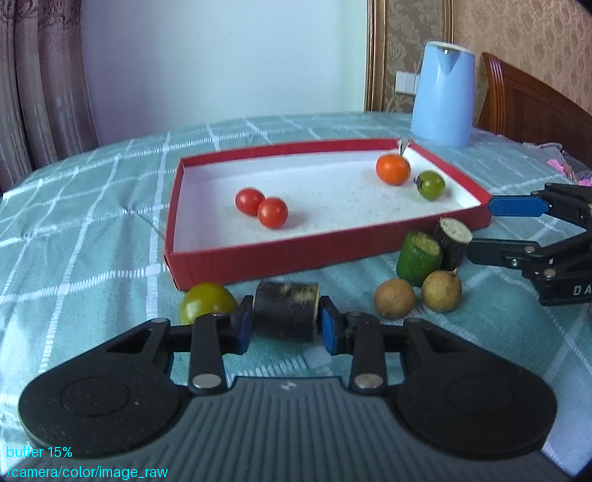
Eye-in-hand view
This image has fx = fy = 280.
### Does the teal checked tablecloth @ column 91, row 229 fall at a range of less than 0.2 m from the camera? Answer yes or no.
No.

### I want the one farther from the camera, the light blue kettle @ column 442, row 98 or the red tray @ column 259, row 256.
light blue kettle

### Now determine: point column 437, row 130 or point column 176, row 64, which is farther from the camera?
point column 176, row 64

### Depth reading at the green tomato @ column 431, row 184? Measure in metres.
0.272

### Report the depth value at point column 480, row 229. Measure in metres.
0.241

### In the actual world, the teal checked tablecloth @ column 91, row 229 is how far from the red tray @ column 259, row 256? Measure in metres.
0.199

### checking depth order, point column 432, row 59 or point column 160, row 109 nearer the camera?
point column 432, row 59

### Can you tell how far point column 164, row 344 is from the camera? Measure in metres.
0.080

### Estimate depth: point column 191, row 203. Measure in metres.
0.274

